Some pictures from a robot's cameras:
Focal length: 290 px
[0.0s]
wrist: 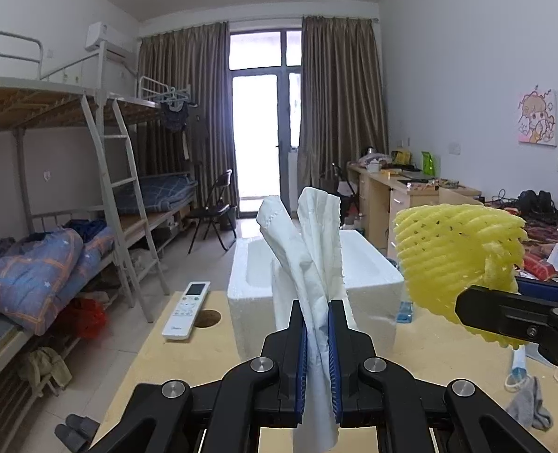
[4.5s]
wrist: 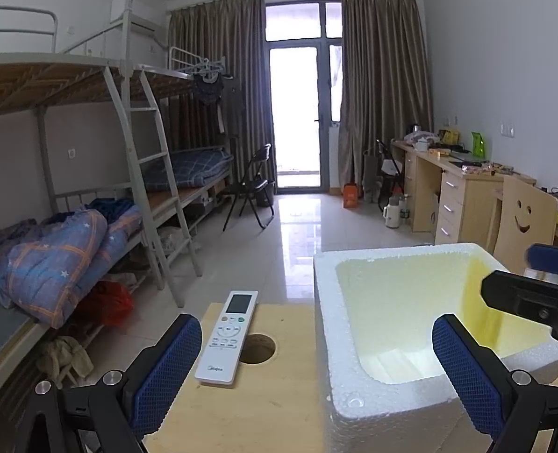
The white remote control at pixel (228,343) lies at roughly 35.0 cm from the camera.
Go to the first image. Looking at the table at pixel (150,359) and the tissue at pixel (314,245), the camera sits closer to the tissue.
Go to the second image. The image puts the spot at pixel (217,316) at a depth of 43.3 cm.
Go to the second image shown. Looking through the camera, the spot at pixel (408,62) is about 275.8 cm away.
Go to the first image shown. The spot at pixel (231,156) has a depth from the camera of 357.5 cm.
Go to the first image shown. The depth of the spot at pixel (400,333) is 40.7 cm.
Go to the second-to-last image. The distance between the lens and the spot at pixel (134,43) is 301.2 cm.
